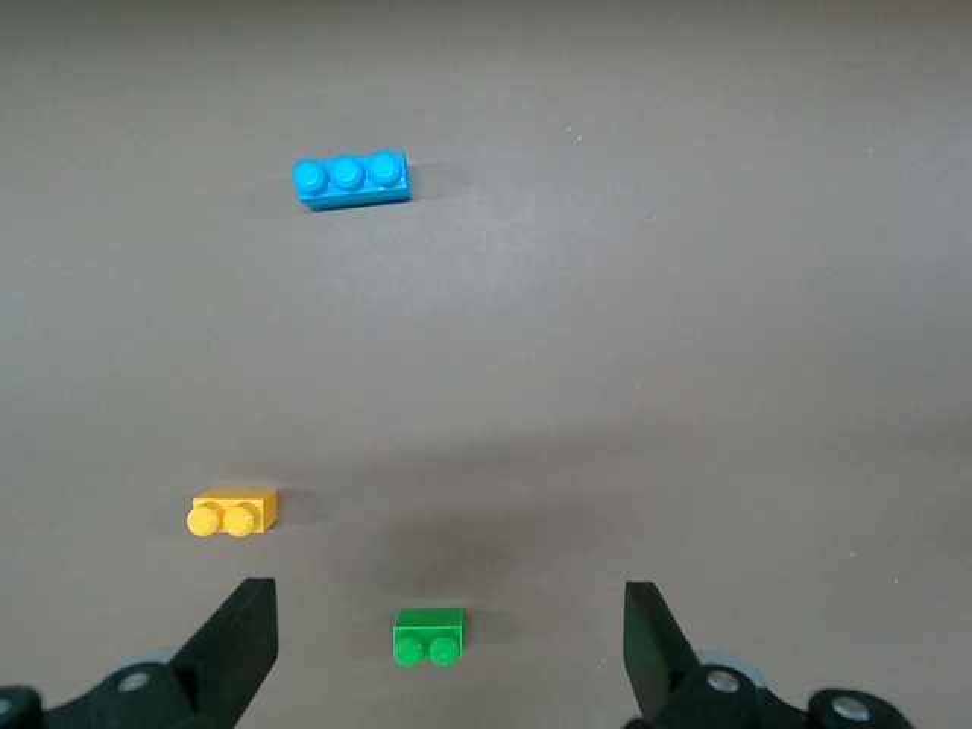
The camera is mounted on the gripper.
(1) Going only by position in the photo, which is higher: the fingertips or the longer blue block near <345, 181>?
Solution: The longer blue block near <345, 181> is higher in the photo.
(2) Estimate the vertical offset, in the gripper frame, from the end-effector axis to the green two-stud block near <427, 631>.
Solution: Move the gripper 20.7 cm down.
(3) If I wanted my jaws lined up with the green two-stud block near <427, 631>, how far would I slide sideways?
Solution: From here, 4.8 cm to the left.
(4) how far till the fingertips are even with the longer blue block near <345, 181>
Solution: Close to 34.4 cm.
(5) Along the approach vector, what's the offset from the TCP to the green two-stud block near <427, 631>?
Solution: Close to 35.3 cm.
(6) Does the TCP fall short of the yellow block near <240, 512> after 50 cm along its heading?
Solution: no
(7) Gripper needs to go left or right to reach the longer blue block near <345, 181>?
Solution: left
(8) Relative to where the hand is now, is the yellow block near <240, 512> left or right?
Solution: That's left.
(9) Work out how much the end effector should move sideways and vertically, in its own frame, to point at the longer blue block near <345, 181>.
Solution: Move the gripper 11.2 cm to the left and 19.1 cm up.
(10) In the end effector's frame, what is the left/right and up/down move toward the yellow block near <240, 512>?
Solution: To line the gripper up with the yellow block near <240, 512> in its own frame, it should move 20.7 cm to the left and 9.1 cm down.
